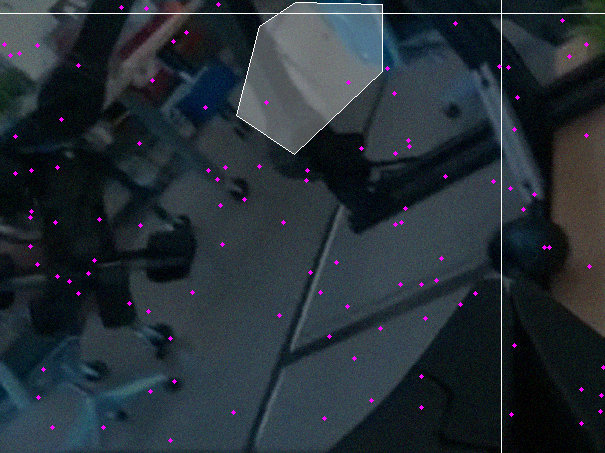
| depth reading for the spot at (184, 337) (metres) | 3.6 |
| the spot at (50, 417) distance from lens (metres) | 3.6 |
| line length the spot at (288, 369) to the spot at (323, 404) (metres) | 0.4 |
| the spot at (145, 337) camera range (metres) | 3.7 |
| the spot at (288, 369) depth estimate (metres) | 2.7 |
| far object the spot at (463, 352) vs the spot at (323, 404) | spot at (323, 404) |
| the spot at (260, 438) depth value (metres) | 2.5 |
